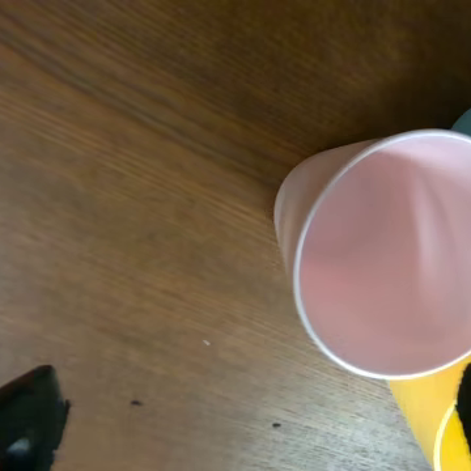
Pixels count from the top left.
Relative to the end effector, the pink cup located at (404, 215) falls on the right.
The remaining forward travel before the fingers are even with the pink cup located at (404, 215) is 10.2 centimetres.
